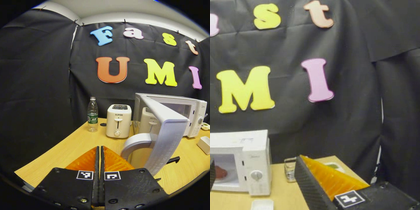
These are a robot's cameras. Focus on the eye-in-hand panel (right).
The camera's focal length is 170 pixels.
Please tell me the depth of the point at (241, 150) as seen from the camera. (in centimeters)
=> About 50.5 cm
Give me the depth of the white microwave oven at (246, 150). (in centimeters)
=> About 49.3 cm
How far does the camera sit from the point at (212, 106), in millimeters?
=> About 847 mm
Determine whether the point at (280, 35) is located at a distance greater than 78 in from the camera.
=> No
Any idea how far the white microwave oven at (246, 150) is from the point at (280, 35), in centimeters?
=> About 85.6 cm
